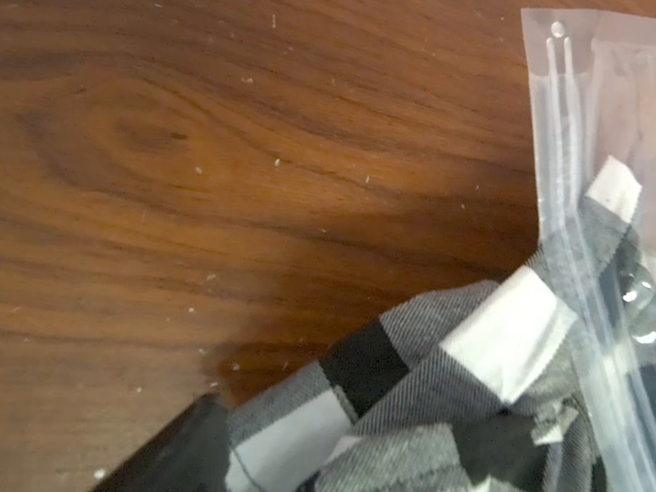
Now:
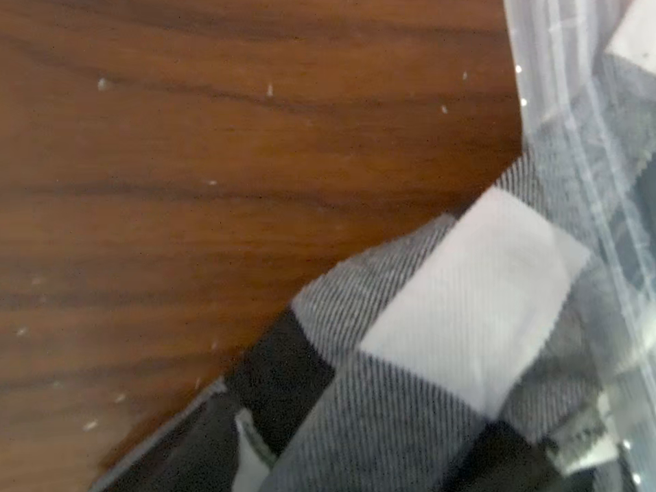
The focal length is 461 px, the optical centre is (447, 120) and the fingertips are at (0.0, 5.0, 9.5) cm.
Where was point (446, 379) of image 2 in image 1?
[487, 378]
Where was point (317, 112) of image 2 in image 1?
[390, 196]
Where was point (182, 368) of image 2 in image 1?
[278, 353]
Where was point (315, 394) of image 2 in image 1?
[396, 377]
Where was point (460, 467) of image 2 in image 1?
[481, 432]
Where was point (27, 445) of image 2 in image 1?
[172, 391]
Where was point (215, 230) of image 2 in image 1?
[319, 262]
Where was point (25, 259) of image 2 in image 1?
[207, 262]
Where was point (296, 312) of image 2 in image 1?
[384, 325]
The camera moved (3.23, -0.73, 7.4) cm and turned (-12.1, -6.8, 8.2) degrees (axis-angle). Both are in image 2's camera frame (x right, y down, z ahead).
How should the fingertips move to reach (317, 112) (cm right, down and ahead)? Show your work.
Match in image 1: (390, 196)
Lens distortion: small
Without the rotation = (390, 196) rotated by (12.1, 6.8, -8.2) degrees = (450, 101)
Parallax in x = 450 - 317 = 133 px
Pixels from centre = 450 - 447 = 3 px
Depth = (focal length * move right - pixels from centre * move ahead) / parallax = (461 * 3.23 - 3 * 7.4) / 133 = (1489.03 - 22.2) / 133 = 1466.83 / 133 = 11.0 cm
Right of the camera = (x - centre x) * depth / focal length = (317 - 447) * 11.0 / 461 = -3.1 cm
Down from the camera = (y - centre y) * depth / focal length = (112 - 120) * 11.0 / 461 = -0.2 cm
From the fingertips = (right, down, depth) - fingertips = (-3.1, -0.2, 11.0) - (0.0, 5.0, 9.5) = (-3.1, -5.2, 1.5) cm
Would closing now pinch that exact spot? no
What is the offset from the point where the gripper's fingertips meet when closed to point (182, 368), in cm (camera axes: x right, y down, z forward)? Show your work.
Match in image 1: (278, 353)
Lens distortion: small
Without the rotation = (278, 353) rotated by (12.1, 6.8, -8.2) degrees = (373, 251)
Parallax in x = 373 - 182 = 191 px
Pixels from centre = 373 - 447 = -74 px
Depth = (focal length * move right - pixels from centre * move ahead) / parallax = (461 * 3.23 - (-74) * 7.4) / 191 = (1489.03 - (-547.6)) / 191 = 2036.63 / 191 = 10.7 cm
Right of the camera ~ -6.2 cm
Down from the camera ~ 5.4 cm
From the fingertips = (right, down, depth) - fingertips = (-6.2, 5.4, 10.7) - (0.0, 5.0, 9.5) = (-6.2, 0.4, 1.2) cm
Would closing now pinch that exact spot? no
